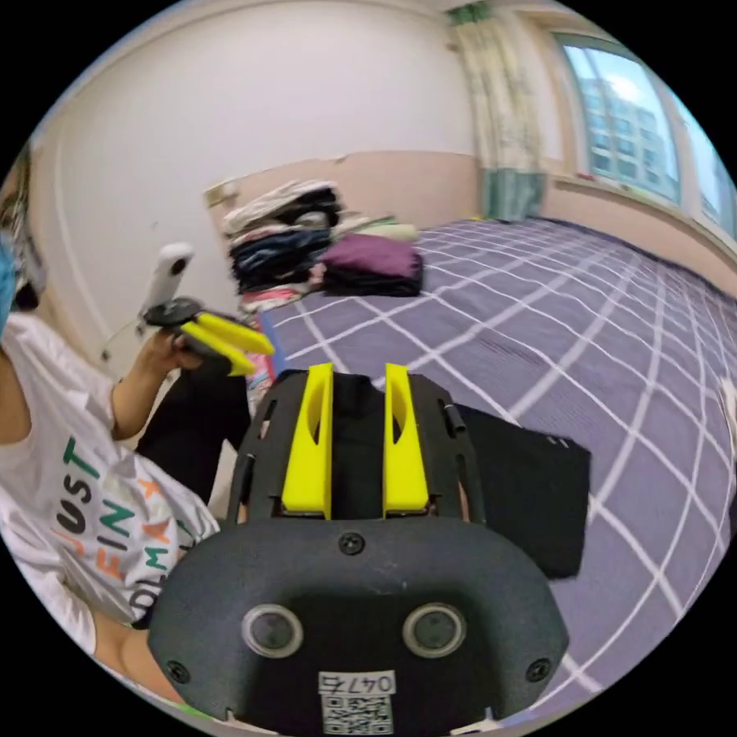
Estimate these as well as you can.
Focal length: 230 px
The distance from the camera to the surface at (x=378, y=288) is 0.615 meters.
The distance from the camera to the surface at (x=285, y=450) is 0.073 meters.
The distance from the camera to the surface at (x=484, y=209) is 1.326 meters.
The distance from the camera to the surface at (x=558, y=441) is 0.232 meters.
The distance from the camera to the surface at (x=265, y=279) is 0.695 meters.
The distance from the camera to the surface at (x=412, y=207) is 1.238 meters.
